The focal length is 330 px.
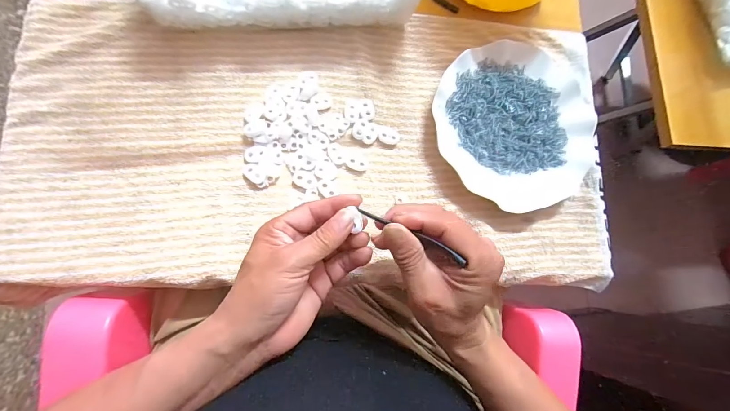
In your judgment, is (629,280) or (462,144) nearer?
(462,144)

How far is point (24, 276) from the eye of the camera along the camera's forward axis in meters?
0.276

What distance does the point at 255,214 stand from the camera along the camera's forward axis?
31.6cm

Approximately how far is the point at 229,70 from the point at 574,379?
478 millimetres

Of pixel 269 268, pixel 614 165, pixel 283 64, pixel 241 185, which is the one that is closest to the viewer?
pixel 269 268

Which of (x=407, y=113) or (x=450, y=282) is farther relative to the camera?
(x=407, y=113)

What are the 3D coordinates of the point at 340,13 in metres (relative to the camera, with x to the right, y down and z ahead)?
(-0.025, -0.190, 0.330)

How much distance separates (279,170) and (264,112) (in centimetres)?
6.0

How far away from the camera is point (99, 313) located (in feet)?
0.940

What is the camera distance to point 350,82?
0.355 meters

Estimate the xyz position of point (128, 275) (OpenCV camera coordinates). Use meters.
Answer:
(-0.205, 0.060, 0.289)

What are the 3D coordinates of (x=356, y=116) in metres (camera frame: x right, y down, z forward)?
(-0.009, -0.092, 0.345)

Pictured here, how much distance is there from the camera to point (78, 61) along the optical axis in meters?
0.312

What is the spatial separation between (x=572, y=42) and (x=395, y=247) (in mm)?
369

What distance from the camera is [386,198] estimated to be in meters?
0.341

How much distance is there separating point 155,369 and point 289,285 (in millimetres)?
109

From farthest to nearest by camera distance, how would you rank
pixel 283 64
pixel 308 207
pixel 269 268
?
1. pixel 283 64
2. pixel 308 207
3. pixel 269 268

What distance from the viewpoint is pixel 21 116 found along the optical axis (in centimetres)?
29.5

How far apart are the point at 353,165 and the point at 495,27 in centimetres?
24.3

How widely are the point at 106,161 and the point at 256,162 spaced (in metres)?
0.132

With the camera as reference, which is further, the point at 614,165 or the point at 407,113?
the point at 614,165

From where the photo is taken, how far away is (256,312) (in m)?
0.231

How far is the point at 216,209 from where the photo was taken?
31.0 cm
